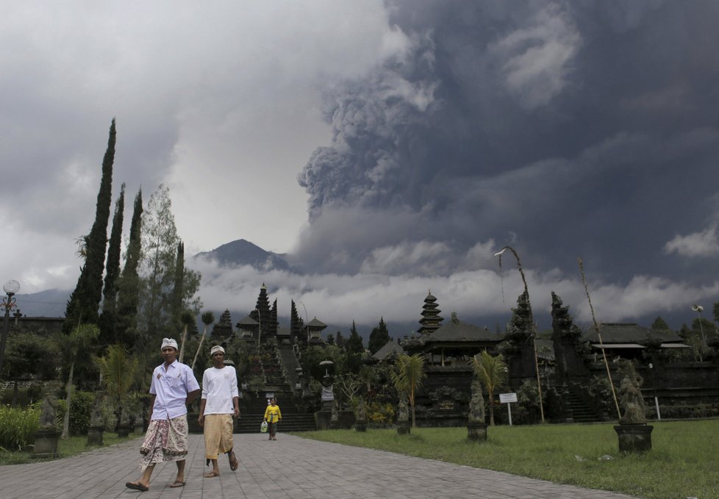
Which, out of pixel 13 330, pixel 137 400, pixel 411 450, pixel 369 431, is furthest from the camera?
pixel 13 330

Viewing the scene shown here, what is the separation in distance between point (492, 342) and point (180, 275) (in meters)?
21.8

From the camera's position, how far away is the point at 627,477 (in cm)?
693

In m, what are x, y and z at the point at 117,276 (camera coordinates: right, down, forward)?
(-17.14, 1.92, 37.81)

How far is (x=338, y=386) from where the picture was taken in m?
35.4

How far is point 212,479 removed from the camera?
771 cm

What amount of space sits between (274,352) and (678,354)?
39.4 metres

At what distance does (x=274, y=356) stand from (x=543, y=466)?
52520 millimetres

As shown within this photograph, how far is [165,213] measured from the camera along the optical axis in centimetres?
3638

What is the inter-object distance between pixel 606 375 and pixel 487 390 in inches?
318

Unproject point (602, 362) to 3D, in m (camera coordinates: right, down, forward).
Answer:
(14.62, 6.81, 32.16)

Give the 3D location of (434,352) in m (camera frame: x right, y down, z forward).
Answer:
(5.34, 7.29, 37.88)

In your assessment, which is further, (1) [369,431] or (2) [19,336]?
(2) [19,336]

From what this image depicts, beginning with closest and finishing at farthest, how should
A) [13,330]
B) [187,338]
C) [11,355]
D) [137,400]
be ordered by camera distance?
1. [137,400]
2. [11,355]
3. [13,330]
4. [187,338]

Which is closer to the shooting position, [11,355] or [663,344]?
[11,355]

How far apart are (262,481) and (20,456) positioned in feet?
24.1

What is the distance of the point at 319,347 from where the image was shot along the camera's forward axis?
69625mm

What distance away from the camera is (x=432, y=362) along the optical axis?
41.5 metres

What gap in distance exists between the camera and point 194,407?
3400 centimetres

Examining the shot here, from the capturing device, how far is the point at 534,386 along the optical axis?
27859mm

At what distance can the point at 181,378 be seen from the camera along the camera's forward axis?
723 centimetres

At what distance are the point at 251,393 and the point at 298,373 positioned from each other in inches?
420

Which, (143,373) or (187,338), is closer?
(143,373)
